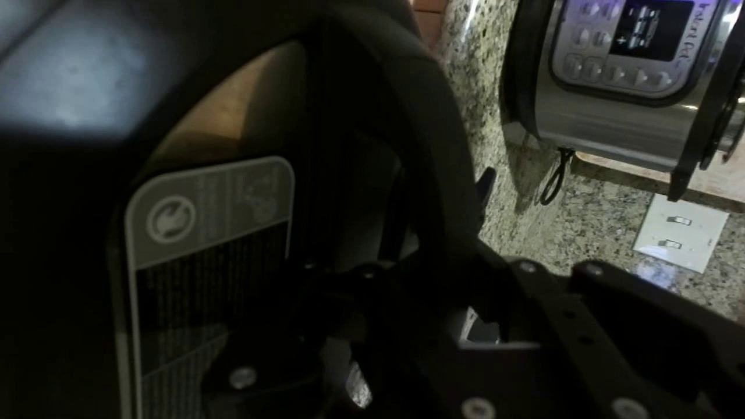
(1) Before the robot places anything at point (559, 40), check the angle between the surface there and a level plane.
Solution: 73°
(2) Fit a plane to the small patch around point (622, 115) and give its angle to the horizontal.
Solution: 89°
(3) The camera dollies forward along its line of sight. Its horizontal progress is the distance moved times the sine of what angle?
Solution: 57°
